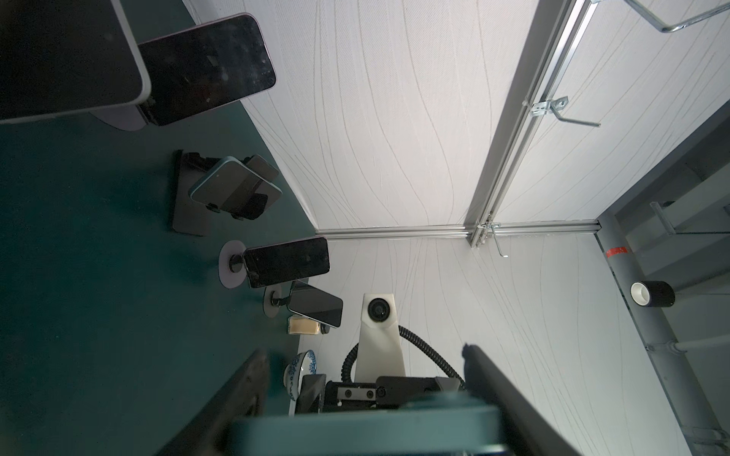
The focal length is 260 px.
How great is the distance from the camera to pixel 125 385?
0.961 feet

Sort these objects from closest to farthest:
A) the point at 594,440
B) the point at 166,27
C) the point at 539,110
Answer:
the point at 166,27 → the point at 539,110 → the point at 594,440

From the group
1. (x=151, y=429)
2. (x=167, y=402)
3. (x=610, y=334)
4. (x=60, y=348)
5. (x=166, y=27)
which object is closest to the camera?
(x=60, y=348)

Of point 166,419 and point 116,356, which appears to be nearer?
point 116,356

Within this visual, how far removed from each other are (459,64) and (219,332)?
602 mm

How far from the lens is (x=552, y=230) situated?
0.824 metres

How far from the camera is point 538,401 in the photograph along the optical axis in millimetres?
646

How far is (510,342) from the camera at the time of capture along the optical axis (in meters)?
0.715

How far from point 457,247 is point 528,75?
0.533m

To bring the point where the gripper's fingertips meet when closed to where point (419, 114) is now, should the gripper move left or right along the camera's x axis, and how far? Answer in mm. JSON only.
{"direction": "right", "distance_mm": 122}

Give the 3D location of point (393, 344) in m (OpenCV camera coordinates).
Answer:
(0.031, 0.113, 0.246)

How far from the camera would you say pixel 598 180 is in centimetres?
65.1

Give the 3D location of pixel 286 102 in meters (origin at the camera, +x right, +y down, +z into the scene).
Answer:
(-0.157, -0.229, 0.539)

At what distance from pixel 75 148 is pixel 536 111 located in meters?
0.636

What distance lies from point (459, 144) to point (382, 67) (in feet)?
0.806

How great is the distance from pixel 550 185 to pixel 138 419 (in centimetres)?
90.8

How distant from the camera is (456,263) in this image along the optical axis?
2.781 ft

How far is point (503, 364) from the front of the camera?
27.29 inches

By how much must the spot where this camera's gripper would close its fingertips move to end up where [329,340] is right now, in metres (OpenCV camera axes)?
(-0.099, 0.306, 0.710)

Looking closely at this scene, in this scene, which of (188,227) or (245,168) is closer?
(245,168)

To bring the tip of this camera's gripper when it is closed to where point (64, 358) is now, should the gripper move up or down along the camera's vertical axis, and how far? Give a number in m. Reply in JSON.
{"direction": "down", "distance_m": 0.073}

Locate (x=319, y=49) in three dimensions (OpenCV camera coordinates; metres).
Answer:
(-0.073, -0.278, 0.448)

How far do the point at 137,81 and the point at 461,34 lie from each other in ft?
1.466

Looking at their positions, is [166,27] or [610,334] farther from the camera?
[610,334]

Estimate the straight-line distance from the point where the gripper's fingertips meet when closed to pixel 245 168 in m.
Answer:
0.310

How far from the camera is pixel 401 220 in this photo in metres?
0.871

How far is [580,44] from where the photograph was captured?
1.330ft
